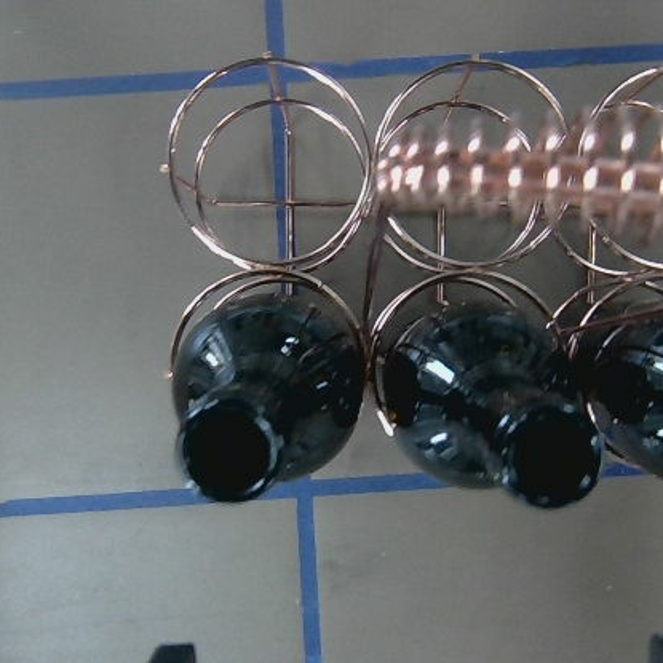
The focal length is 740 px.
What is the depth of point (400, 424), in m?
0.283
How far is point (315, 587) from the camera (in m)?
0.437
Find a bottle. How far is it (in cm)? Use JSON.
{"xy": [301, 368], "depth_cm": 24.7}
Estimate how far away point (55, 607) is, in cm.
43.5
